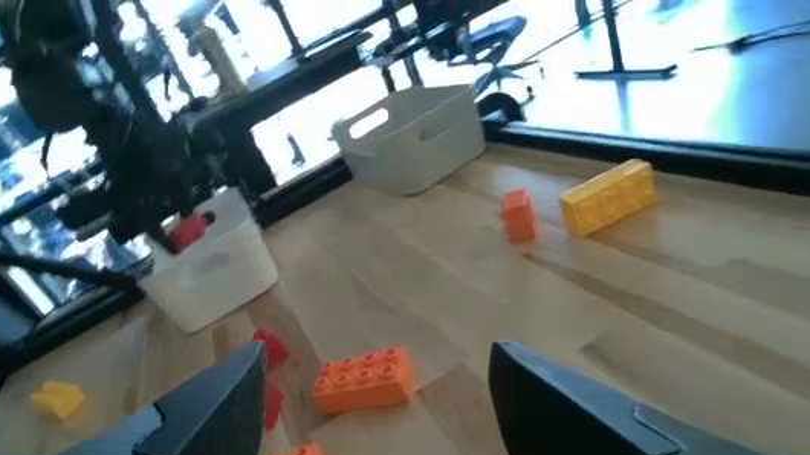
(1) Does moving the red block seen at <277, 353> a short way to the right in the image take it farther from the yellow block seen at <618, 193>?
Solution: No.
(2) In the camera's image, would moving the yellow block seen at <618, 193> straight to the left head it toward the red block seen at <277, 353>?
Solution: Yes.
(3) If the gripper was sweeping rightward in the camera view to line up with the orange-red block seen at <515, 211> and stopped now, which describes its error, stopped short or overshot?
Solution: Stopped short.
